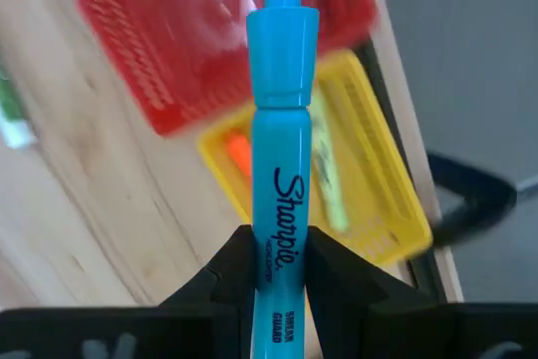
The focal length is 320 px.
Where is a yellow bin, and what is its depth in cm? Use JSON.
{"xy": [387, 235], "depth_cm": 26.2}
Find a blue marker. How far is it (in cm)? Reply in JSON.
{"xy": [282, 24], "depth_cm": 7.6}
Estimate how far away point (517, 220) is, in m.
1.266
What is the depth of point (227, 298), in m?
0.061
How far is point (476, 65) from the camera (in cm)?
108.3
